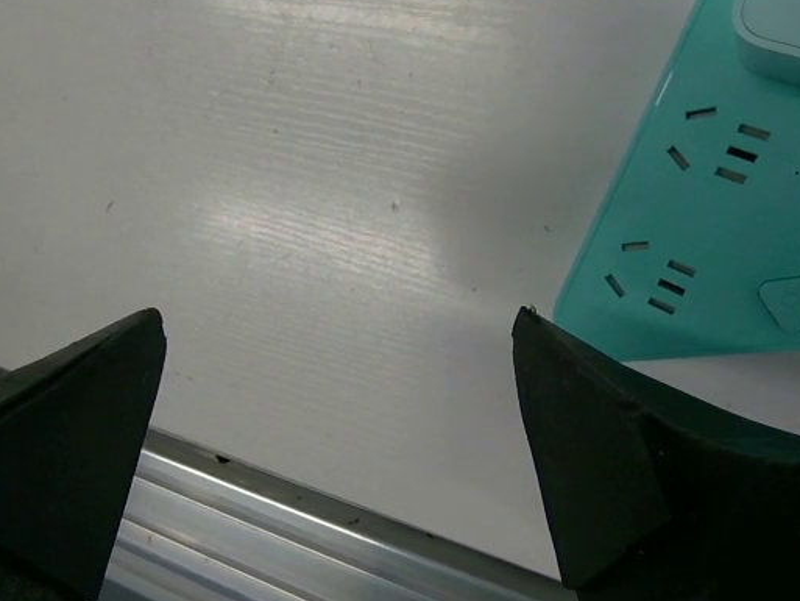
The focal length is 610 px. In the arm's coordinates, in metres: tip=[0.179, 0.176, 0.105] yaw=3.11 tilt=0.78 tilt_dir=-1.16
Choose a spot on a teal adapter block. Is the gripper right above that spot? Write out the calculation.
Teal adapter block: pixel (713, 248)
Where the gripper would land: (445, 253)
Gap right in the picture ≈ 0.088 m
Gap up in the picture ≈ 0.014 m
Picture right, in the arm's axes = (cos(yaw), sin(yaw)) = (cos(3.11), sin(3.11)) = (-1.000, 0.032)
Picture up, in the arm's axes = (-sin(yaw), cos(yaw)) = (-0.032, -1.000)
Move = gap right × picture right + gap up × picture up = 0.088 × (-1.000, 0.032) + 0.014 × (-0.032, -1.000) = (-0.088, -0.011) m
Target = tip + move = (0.179, 0.176) + (-0.088, -0.011) = (0.091, 0.165) m
Length of the move = √((-0.088)² + (-0.011)²) = 0.089 m
Lined up (within 0.02 m)? 0.089 ≥ 0.02, so no
